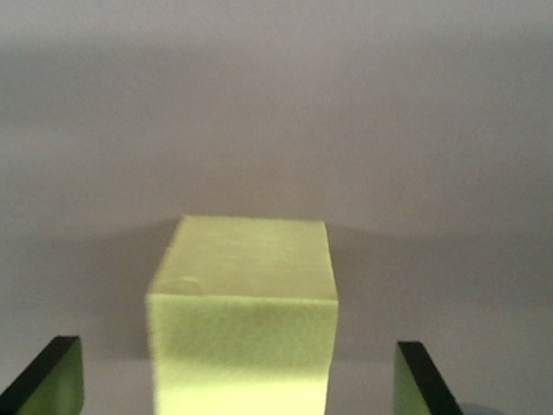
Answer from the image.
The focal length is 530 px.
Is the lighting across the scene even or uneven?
Uneven
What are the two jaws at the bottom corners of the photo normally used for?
They are used to grip and hold objects.
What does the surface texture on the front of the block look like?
It looks slightly mottled, with faint small dimples.
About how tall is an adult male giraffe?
An adult male giraffe is about 5 to 5.5 metres tall.
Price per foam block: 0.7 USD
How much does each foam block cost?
0.7 USD
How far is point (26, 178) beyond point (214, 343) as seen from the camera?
1.7 in
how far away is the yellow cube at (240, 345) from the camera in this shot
6.8 in
